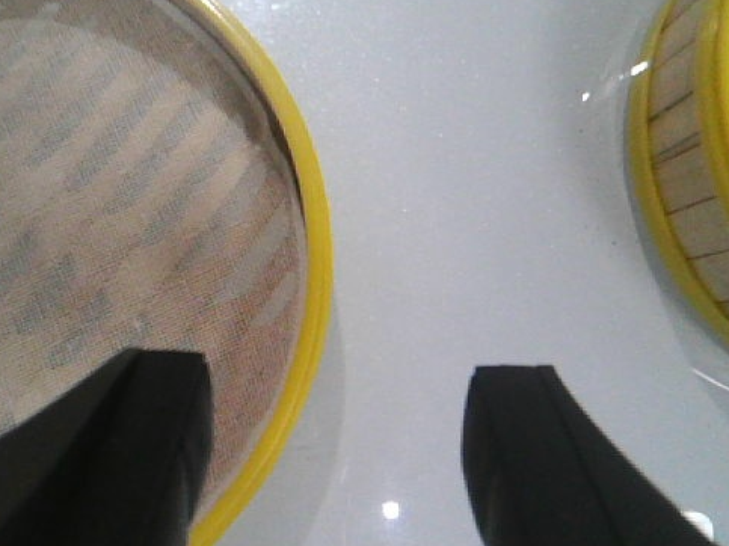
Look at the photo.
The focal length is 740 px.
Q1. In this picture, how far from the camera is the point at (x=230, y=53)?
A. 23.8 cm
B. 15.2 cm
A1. A. 23.8 cm

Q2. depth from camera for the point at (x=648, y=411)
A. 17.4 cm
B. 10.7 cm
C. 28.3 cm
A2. C. 28.3 cm

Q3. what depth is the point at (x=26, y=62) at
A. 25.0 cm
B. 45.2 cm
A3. A. 25.0 cm

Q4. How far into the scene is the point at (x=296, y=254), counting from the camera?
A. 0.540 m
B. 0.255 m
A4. B. 0.255 m

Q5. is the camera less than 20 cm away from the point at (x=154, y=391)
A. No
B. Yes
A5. B. Yes

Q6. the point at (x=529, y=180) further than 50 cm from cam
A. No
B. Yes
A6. A. No

